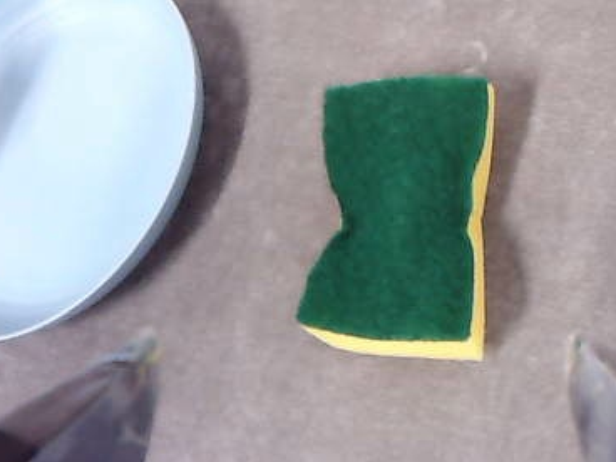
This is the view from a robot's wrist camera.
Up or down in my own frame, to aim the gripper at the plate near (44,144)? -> In the end effector's frame, pointing straight at the plate near (44,144) requires the gripper to move down.
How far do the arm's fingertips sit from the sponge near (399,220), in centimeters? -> That's about 14.1 cm.
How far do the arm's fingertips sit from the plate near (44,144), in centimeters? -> That's about 32.2 cm.
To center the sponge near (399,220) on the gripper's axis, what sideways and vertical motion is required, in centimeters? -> Move 1.2 cm to the right and 2.9 cm down.
